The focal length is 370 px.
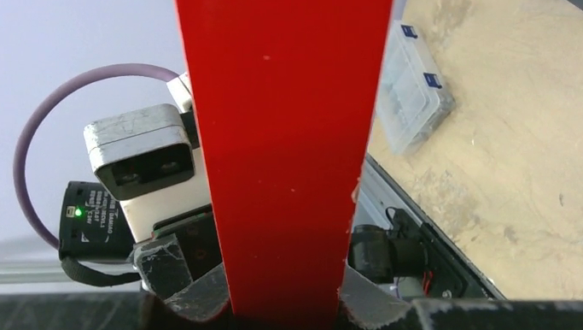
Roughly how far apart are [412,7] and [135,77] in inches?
20.24

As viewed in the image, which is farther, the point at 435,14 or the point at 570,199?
the point at 435,14

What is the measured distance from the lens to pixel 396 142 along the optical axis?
2.048 feet

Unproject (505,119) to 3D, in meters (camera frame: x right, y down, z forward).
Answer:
(0.266, -0.057, 0.459)

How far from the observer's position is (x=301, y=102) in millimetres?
51

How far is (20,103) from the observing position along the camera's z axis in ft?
2.13

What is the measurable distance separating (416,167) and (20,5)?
0.69 metres

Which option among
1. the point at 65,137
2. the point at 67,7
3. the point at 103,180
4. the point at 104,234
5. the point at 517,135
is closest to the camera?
the point at 103,180

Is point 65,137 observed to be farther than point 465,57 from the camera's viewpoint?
Yes

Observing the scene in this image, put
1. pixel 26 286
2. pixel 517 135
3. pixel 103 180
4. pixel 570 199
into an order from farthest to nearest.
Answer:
pixel 26 286
pixel 517 135
pixel 570 199
pixel 103 180

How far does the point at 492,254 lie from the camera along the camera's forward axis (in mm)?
466

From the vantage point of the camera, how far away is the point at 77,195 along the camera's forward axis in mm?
242

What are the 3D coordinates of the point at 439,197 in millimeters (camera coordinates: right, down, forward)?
(229, 50, 573)

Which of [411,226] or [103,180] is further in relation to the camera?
[411,226]

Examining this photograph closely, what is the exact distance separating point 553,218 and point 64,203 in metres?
0.45

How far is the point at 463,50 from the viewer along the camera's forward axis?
537mm

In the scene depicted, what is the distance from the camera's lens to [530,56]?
0.43 metres

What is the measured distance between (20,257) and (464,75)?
3.067 feet

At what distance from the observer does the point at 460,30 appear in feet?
1.79

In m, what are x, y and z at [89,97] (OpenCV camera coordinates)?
(-0.364, -0.122, 0.666)

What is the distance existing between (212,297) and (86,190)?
197mm

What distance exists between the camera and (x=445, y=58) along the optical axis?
1.888 ft

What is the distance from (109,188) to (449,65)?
1.759ft
